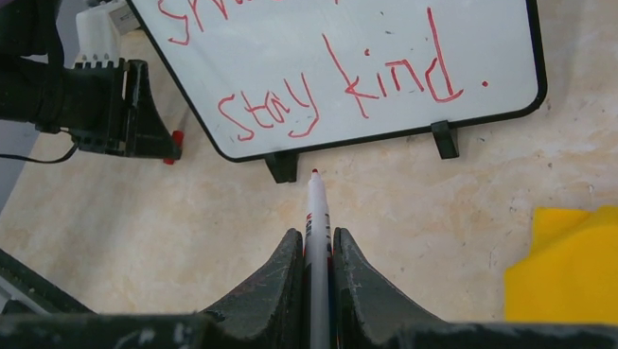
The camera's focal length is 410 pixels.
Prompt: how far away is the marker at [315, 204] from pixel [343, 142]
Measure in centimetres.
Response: 20.0 cm

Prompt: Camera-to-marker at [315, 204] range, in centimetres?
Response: 15.6 cm

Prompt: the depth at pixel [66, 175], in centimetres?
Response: 62.1 cm

